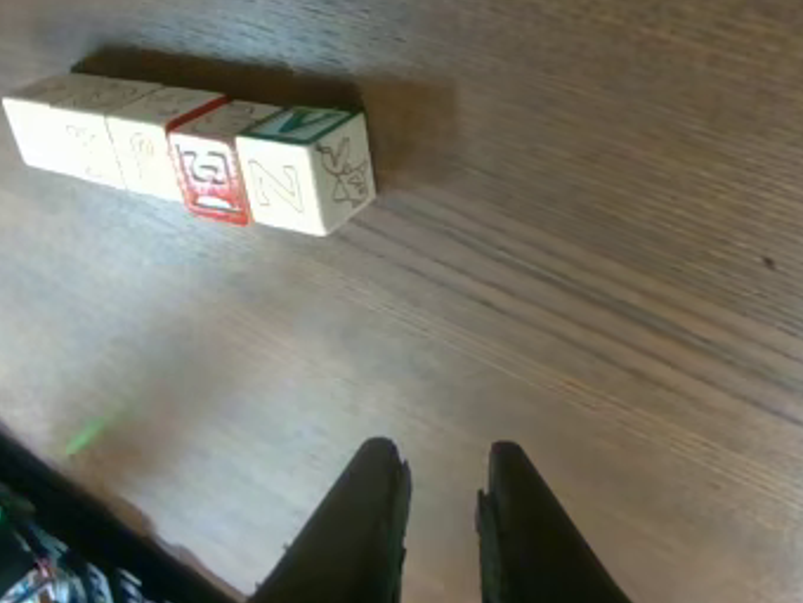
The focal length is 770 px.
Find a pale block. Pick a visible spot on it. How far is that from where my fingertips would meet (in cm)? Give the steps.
Where the fingertips would meet: pixel (435, 478), depth ≈ 9.5 cm
Pale block: pixel (305, 152), depth ≈ 22.0 cm
Ahead = object depth - fingertip depth = 22.0 - 9.5 = 12.5 cm
Right of the fingertips ≈ -3.7 cm
Down from the fingertips ≈ -4.8 cm
Straight-line distance = √(ahead² + right² + down²) = √(12.5² + (-3.7)² + (-4.8)²) = 13.9 cm
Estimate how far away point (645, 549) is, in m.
0.265
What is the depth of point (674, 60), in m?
0.185
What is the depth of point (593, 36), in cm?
19.2
